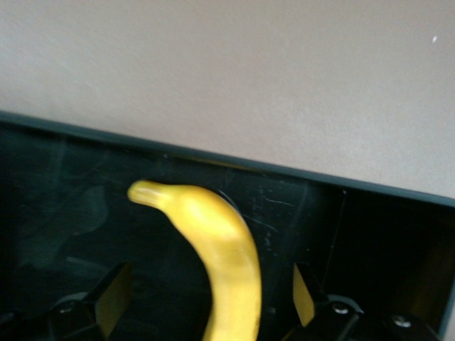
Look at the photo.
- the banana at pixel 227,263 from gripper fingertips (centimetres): 2
